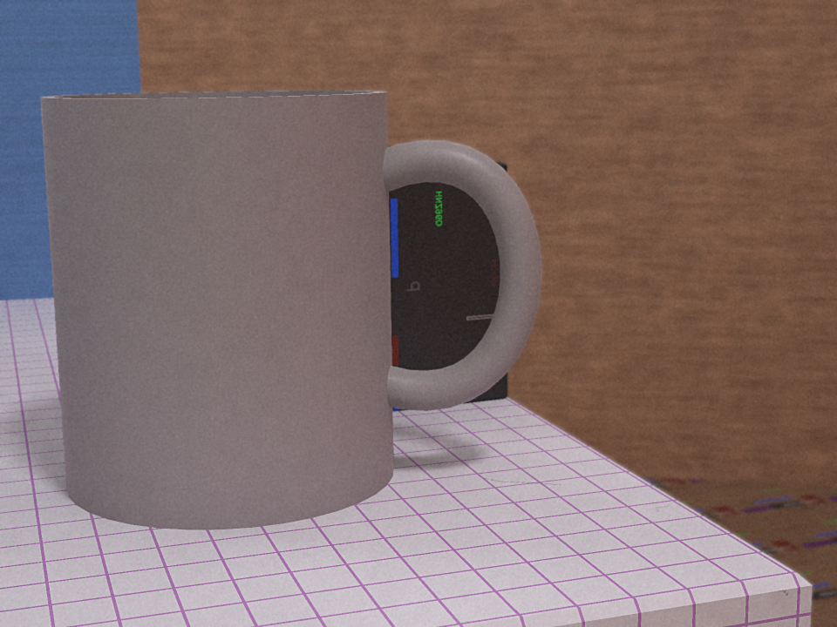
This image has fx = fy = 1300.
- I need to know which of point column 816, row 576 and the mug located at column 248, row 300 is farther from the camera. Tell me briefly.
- point column 816, row 576
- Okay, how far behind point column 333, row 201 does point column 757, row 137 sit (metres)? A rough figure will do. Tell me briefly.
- Estimated 2.7 meters.
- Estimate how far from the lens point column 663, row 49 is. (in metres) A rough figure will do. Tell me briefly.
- About 3.0 meters.
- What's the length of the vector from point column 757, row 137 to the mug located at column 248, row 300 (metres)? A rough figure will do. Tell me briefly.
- Straight line: 2.9 meters.
